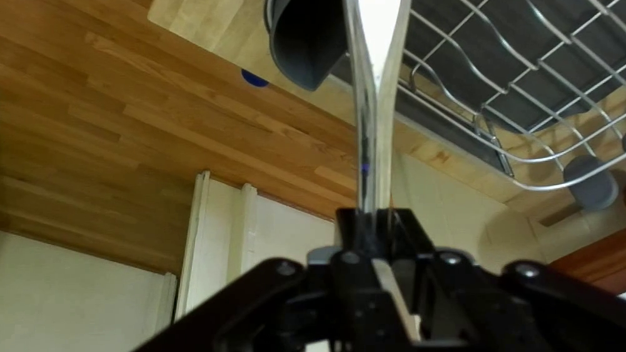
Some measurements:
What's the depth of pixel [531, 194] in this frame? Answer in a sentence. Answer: Pixel [531, 194] sits about 2.2 feet away.
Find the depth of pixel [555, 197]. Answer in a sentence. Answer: Its depth is about 2.2 feet.
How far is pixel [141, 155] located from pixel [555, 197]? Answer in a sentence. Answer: It comes to 5.4 feet.
